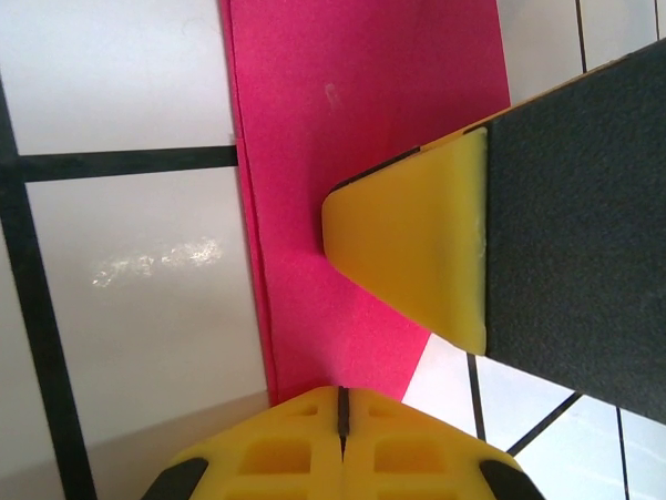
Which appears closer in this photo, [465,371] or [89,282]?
[89,282]

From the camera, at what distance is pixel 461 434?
71mm

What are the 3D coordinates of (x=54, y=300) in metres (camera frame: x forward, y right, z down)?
(0.066, -0.042, 0.008)

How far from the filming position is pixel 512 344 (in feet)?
0.22

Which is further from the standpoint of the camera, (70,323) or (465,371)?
(465,371)

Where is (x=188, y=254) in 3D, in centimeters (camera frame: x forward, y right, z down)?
(7.9, -2.6, 0.1)

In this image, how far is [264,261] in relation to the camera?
88 mm

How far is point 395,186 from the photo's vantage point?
0.242ft

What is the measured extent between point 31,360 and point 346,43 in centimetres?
8.8

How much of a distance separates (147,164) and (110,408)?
0.04m

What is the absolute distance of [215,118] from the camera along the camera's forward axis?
83mm

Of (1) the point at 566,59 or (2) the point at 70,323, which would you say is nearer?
(2) the point at 70,323

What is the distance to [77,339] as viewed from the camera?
6.8cm

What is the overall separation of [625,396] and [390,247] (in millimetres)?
42

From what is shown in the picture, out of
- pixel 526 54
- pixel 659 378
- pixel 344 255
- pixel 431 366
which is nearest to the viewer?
pixel 659 378

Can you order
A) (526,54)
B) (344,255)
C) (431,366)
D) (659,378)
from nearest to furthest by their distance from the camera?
(659,378), (344,255), (431,366), (526,54)

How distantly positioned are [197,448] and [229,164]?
0.164 ft

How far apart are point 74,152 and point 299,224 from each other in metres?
0.04

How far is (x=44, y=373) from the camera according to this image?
0.215 ft

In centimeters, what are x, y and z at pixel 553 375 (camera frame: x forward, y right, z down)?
(6.6, 3.4, 1.9)

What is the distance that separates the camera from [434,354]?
119mm

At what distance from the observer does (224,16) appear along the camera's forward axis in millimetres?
84
